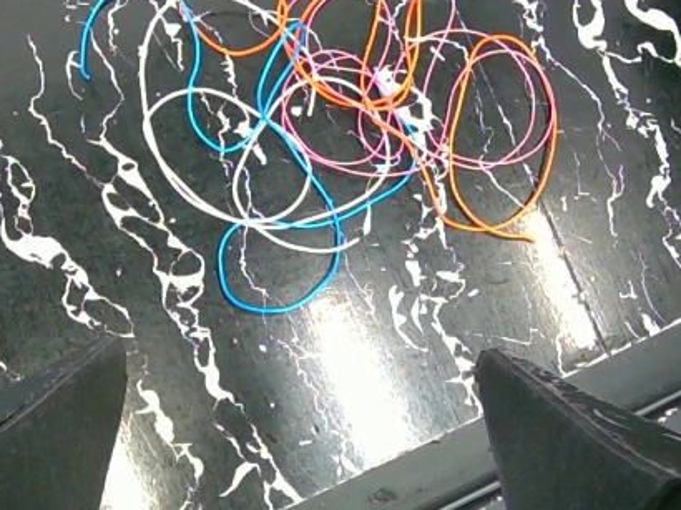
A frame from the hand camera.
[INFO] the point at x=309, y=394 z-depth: 34.2 cm
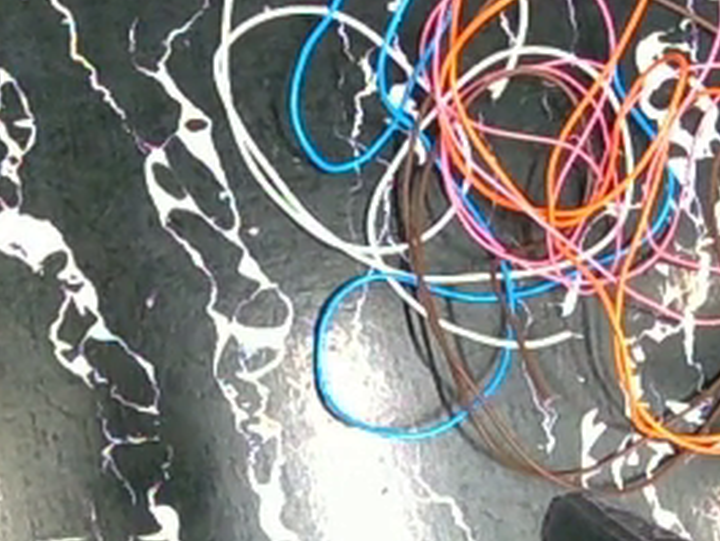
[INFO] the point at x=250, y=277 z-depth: 33.1 cm
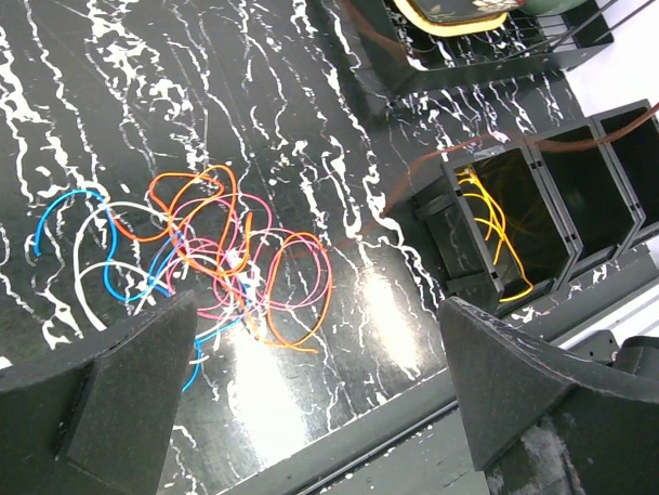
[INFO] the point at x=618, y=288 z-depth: 59.3 cm
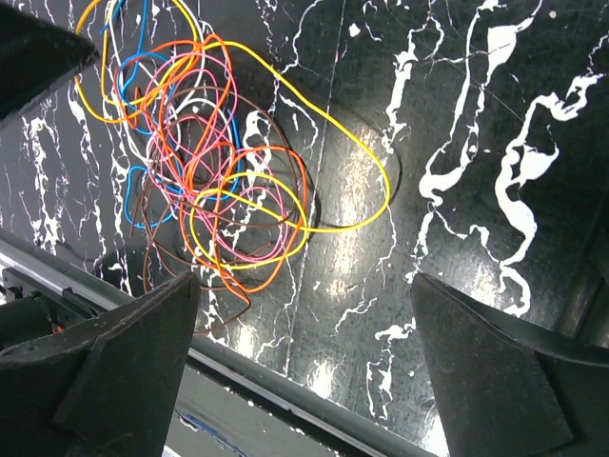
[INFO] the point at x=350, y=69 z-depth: 22.2 cm
